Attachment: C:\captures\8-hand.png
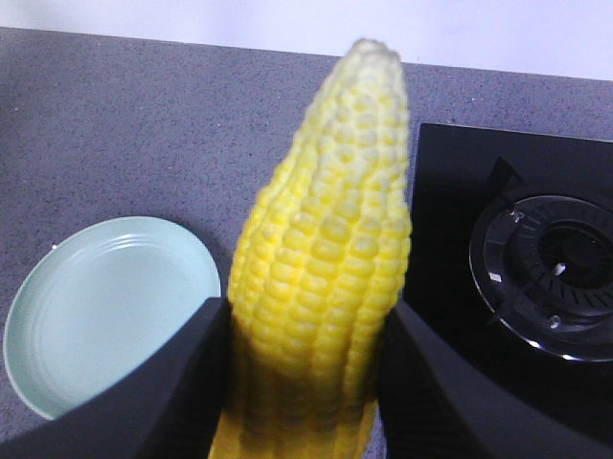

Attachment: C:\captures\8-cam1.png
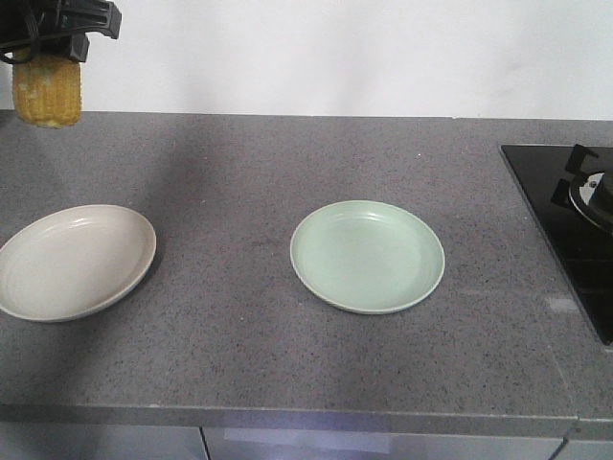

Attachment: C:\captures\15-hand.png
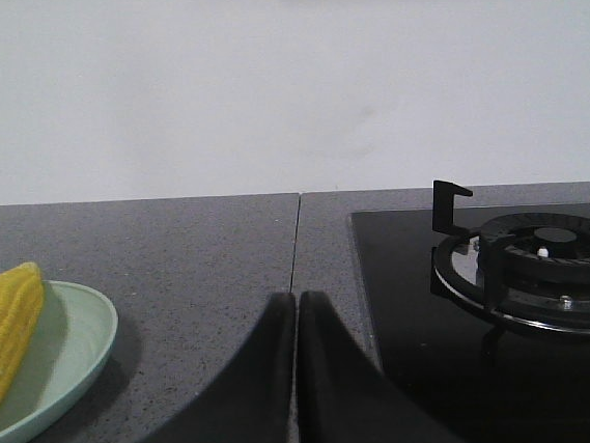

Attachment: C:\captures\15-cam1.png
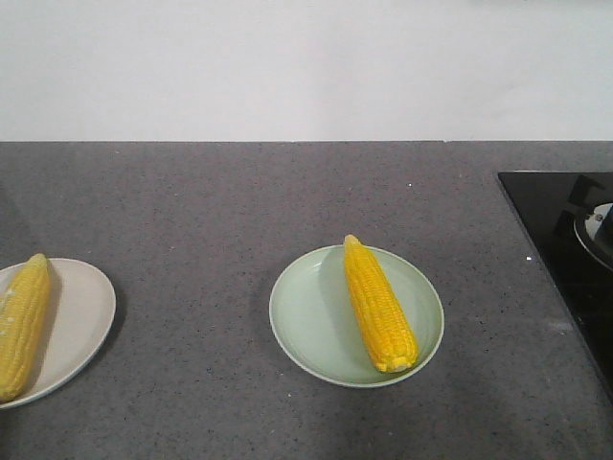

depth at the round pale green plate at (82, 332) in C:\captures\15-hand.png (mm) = 355
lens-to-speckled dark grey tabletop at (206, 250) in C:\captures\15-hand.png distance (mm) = 512
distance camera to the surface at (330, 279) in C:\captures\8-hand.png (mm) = 101
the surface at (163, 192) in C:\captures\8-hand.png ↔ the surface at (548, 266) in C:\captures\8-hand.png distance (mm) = 403
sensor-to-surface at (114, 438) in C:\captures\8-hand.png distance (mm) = 61
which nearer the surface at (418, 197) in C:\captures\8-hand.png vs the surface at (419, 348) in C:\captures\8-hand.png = surface at (419, 348) in C:\captures\8-hand.png
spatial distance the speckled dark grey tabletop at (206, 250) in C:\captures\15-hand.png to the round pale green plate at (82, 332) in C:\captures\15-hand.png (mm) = 173
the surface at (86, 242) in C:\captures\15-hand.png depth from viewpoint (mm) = 557
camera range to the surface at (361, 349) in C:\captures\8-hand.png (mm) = 107
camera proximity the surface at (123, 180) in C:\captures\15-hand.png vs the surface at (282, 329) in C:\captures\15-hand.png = surface at (282, 329) in C:\captures\15-hand.png
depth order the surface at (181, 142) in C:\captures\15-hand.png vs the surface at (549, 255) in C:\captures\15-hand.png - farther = surface at (181, 142) in C:\captures\15-hand.png
